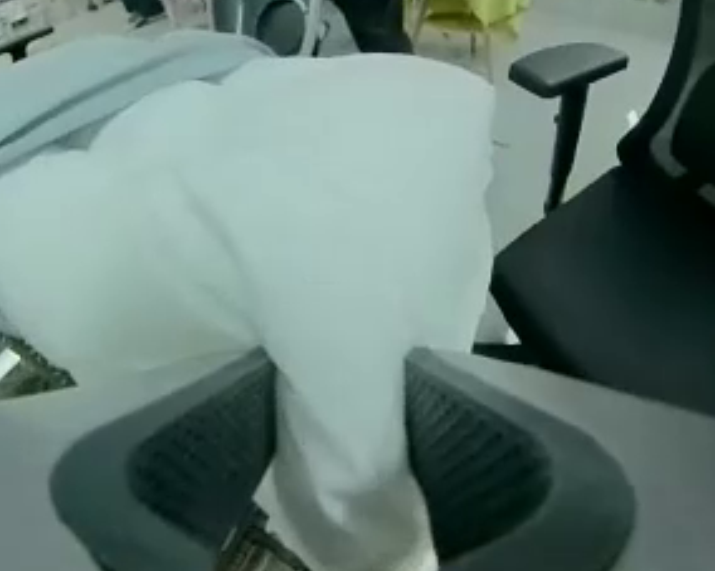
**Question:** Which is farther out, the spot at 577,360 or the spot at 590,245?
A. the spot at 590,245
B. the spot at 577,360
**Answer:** A. the spot at 590,245

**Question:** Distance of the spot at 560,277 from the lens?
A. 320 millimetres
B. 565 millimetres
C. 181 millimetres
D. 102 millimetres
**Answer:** B. 565 millimetres

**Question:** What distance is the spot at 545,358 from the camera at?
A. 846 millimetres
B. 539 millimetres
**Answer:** B. 539 millimetres

